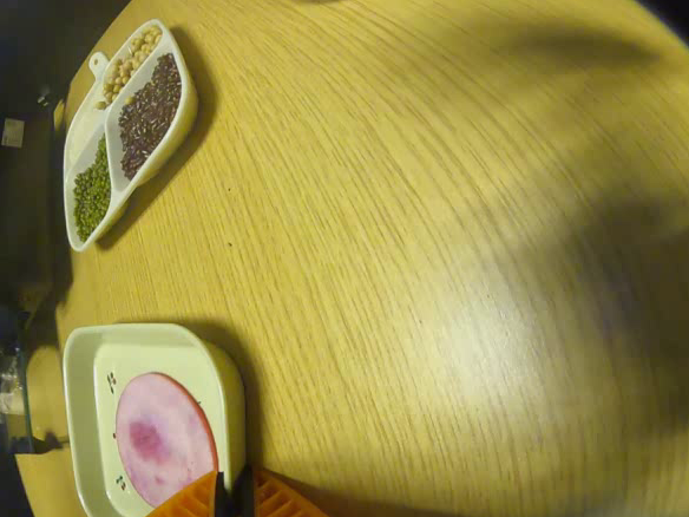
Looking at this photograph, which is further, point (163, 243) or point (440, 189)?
point (163, 243)

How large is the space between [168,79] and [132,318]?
0.507 feet

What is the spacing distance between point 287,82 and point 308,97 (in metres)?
0.016

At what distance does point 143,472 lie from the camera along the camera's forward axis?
0.139 metres

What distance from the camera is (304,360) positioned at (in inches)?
4.67

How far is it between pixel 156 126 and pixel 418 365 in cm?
17.0

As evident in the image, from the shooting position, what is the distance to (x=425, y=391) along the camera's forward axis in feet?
0.317

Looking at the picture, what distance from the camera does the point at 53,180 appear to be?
0.285m

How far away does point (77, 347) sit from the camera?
17.5 centimetres

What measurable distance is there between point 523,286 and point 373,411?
0.192 feet

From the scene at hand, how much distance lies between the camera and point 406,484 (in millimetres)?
92

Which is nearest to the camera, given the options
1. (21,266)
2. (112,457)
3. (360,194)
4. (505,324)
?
(505,324)

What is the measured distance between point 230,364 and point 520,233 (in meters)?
0.109

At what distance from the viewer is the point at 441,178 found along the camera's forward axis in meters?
0.103

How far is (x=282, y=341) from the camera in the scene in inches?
4.91

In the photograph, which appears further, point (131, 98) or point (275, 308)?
point (131, 98)

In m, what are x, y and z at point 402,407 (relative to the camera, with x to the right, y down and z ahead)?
(0.019, 0.046, 0.099)

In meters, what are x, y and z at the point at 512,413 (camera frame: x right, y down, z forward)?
(0.047, 0.041, 0.083)

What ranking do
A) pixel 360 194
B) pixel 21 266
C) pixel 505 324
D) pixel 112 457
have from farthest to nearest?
pixel 21 266 → pixel 112 457 → pixel 360 194 → pixel 505 324

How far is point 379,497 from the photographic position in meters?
0.095

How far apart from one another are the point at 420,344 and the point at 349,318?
2.4 centimetres

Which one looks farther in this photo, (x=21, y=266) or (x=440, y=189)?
(x=21, y=266)

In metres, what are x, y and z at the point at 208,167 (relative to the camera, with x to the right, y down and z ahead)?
(-0.058, -0.048, 0.157)
